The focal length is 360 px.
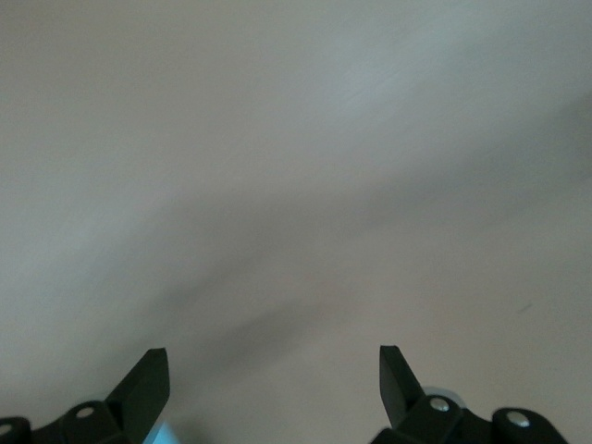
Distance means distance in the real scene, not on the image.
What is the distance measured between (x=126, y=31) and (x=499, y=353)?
1.300 feet

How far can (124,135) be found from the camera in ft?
0.889

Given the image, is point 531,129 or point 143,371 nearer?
point 143,371

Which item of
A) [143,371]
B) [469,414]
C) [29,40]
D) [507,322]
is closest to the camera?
[469,414]

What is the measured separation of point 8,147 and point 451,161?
1.120ft

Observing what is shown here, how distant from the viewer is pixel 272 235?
0.942ft

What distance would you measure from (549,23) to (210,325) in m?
0.350

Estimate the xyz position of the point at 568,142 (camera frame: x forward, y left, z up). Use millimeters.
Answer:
(277, -211, 63)

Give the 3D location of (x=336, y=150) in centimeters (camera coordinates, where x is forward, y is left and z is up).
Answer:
(27.5, -2.9, 5.6)

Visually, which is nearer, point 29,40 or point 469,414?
point 469,414

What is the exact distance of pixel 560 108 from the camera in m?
0.272

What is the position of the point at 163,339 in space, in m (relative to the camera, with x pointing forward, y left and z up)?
(0.302, 0.115, -0.098)

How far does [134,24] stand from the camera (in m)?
0.256

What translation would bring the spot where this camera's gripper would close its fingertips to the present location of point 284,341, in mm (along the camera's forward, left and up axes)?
(140, 1, -41)

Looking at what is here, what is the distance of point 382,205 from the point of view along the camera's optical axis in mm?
284

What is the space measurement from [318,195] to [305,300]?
0.088 m

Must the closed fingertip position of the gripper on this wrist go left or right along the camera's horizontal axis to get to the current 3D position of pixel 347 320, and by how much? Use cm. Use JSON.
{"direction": "right", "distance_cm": 5.2}

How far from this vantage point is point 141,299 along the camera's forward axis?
295 mm

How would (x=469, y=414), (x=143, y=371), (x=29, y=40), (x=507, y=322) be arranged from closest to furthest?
(x=469, y=414)
(x=143, y=371)
(x=29, y=40)
(x=507, y=322)

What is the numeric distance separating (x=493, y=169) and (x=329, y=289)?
0.161 m

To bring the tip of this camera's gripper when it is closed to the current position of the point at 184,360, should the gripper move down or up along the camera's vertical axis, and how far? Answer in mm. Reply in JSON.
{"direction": "down", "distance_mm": 58}

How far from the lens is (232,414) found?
12.47 inches

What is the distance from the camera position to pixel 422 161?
278 mm

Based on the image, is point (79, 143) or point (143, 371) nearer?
point (143, 371)

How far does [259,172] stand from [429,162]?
0.133 m

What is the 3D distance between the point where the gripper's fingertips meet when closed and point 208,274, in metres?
0.144

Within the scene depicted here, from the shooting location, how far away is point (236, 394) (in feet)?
1.027
